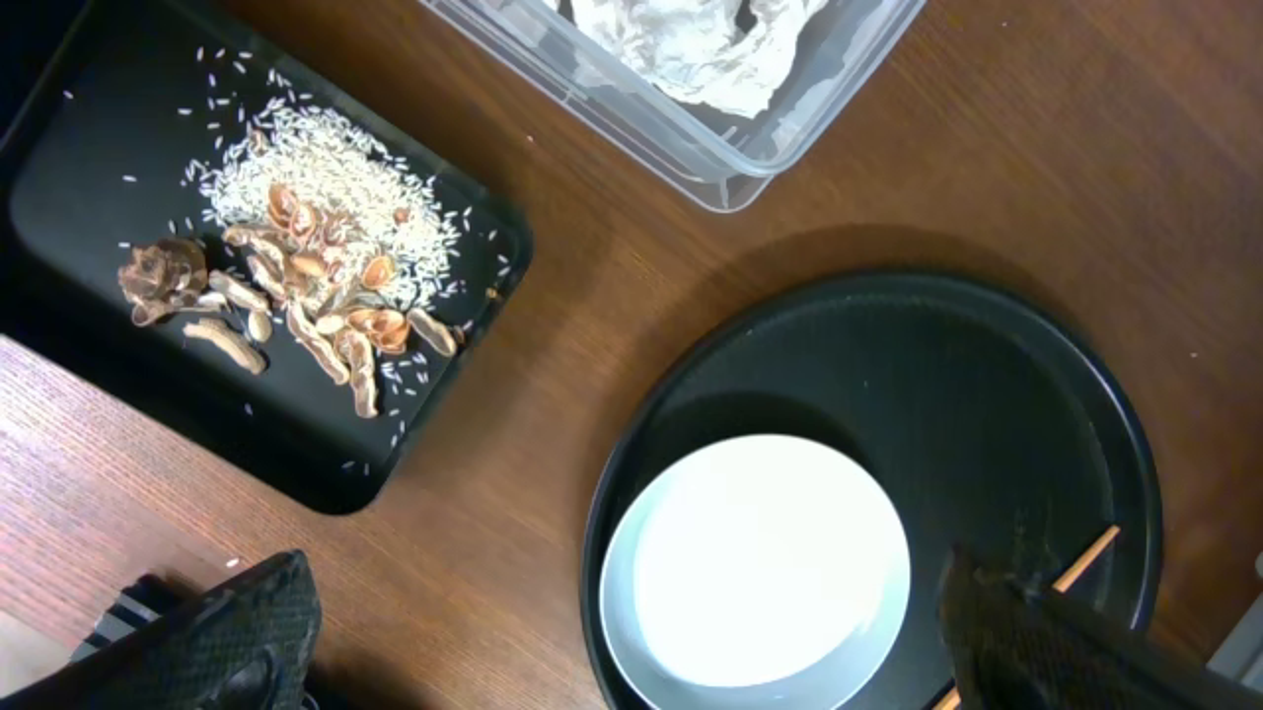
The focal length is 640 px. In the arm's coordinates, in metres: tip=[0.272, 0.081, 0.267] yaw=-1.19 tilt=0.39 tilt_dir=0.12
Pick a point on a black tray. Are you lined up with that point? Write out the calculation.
Black tray: pixel (93, 135)
Going straight down, the gripper lands at: (582, 375)
Offset right in the picture ≈ -0.253 m
Offset up in the picture ≈ 0.125 m
Picture right, in the arm's axes = (cos(yaw), sin(yaw)) = (cos(-1.19), sin(-1.19)) = (0.372, -0.928)
Picture up, in the arm's axes = (-sin(yaw), cos(yaw)) = (0.928, 0.372)
Move = offset right × picture right + offset up × picture up = -0.253 × (0.372, -0.928) + 0.125 × (0.928, 0.372) = (0.022, 0.281) m
New position = tip + move = (0.272, 0.081) + (0.022, 0.281) = (0.294, 0.362) m
Length of the move = √(0.022² + 0.281²) = 0.282 m
Lined up (within 0.02 m)? 0.282 ≥ 0.02, so no
